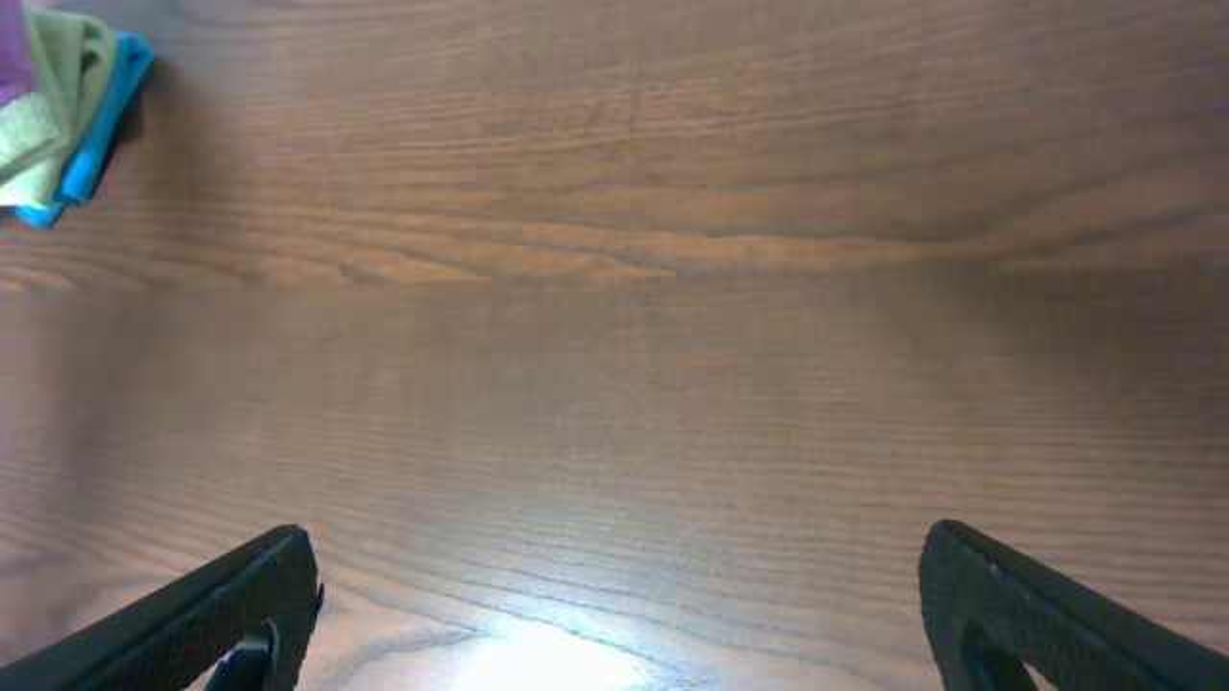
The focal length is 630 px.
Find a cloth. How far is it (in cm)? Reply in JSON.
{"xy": [135, 56], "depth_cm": 48.5}
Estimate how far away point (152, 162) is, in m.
0.47
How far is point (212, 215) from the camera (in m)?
0.43
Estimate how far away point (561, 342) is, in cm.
32.4
